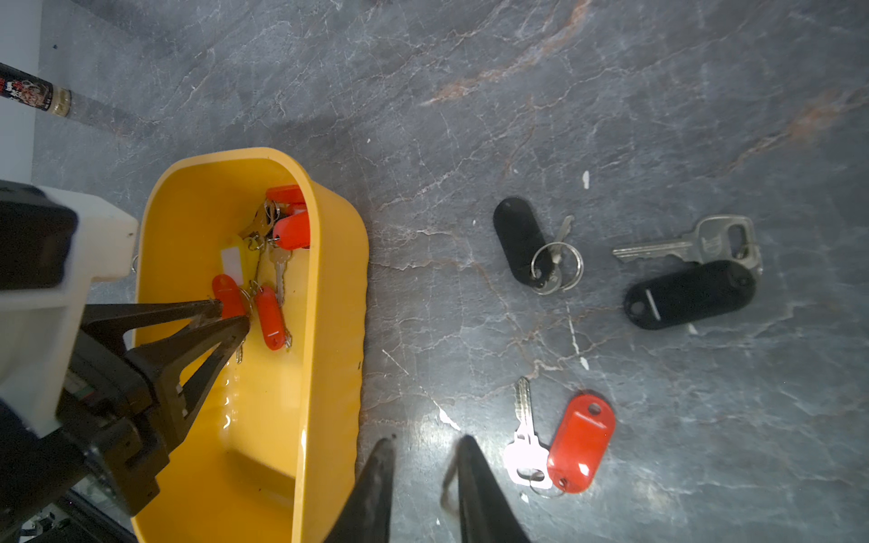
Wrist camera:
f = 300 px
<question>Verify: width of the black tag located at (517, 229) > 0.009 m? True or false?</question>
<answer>true</answer>
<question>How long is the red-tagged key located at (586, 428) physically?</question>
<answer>approx. 0.049 m</answer>
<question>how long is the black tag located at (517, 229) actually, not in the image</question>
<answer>approx. 0.050 m</answer>
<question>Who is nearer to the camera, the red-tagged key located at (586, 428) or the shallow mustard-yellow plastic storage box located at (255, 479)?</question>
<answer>the red-tagged key</answer>
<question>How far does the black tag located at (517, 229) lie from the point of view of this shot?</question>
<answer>approx. 0.171 m</answer>
